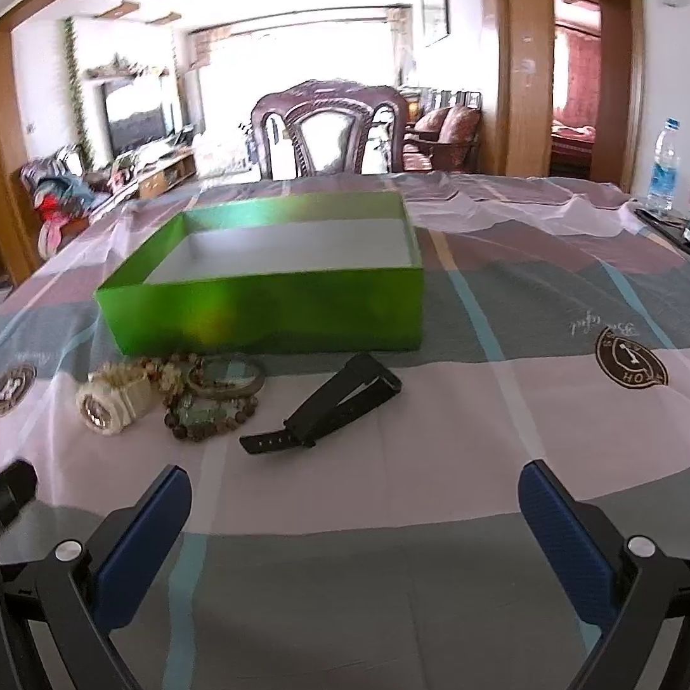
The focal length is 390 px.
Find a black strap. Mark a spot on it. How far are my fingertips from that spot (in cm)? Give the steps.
Where the fingertips would meet: at (360, 462), depth: about 12.9 cm
Black strap: at (332, 407), depth: about 23.9 cm
Forward = object depth - fingertip depth = 23.9 - 12.9 = 11.0 cm
Right of the fingertips: about -1.6 cm
Down from the fingertips: about -0.4 cm
Total distance = sqrt(forward^2 + right^2 + down^2) = sqrt(11.0^2 + (-1.6)^2 + (-0.4)^2) = 11.1 cm
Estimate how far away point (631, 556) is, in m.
0.06
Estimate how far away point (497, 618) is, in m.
0.15
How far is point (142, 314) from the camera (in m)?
0.29
